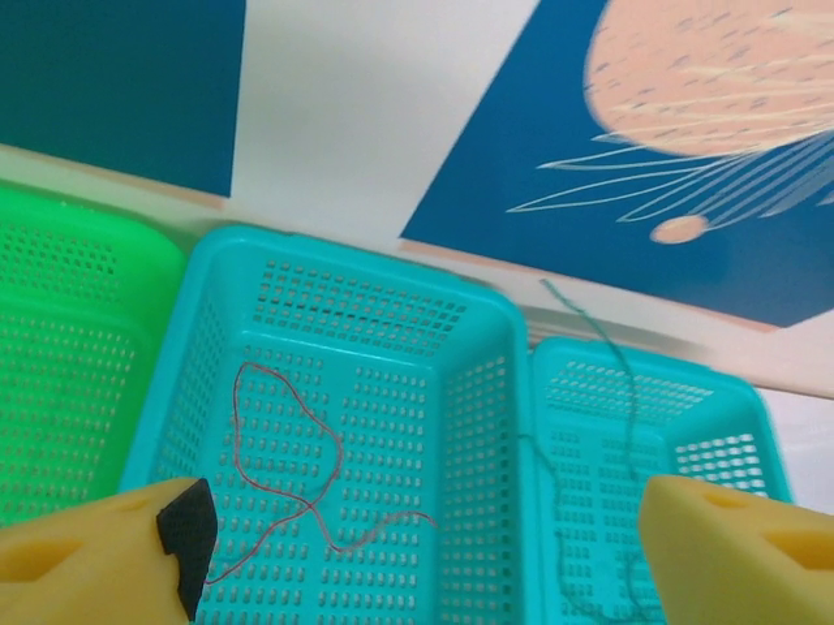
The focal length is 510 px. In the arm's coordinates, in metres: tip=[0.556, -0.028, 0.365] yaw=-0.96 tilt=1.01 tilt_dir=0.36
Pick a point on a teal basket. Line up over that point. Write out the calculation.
Teal basket: pixel (400, 352)
Spot straight below the gripper: (255, 575)
Gap right in the image ≈ 0.102 m
Gap up in the image ≈ 0.185 m
Image right, in the arm's axes = (cos(yaw), sin(yaw)) = (cos(-0.96), sin(-0.96)) = (0.574, -0.819)
Image up, in the arm's axes = (-sin(yaw), cos(yaw)) = (0.819, 0.574)
Move = gap right * image right + gap up * image up = 0.102 * (0.574, -0.819) + 0.185 * (0.819, 0.574) = (0.210, 0.023) m
Target = tip + move = (0.556, -0.028) + (0.210, 0.023) = (0.766, -0.005) m
Length of the move = sqrt(0.210^2 + 0.023^2) = 0.211 m
Lined up already (within 0.02 m)? 0.211 >= 0.02, so no
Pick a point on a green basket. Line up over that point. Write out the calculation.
Green basket: pixel (87, 276)
Spot straight below the gripper: (255, 575)
Gap right in the image ≈ -0.153 m
Gap up in the image ≈ 0.193 m
Image right, in the arm's axes = (cos(yaw), sin(yaw)) = (cos(-0.96), sin(-0.96)) = (0.574, -0.819)
Image up, in the arm's axes = (-sin(yaw), cos(yaw)) = (0.819, 0.574)
Move = gap right * image right + gap up * image up = -0.153 * (0.574, -0.819) + 0.193 * (0.819, 0.574) = (0.070, 0.236) m
Target = tip + move = (0.556, -0.028) + (0.070, 0.236) = (0.626, 0.208) m
Length of the move = sqrt(0.070^2 + 0.236^2) = 0.246 m
Lined up already (within 0.02 m)? 0.246 >= 0.02, so no
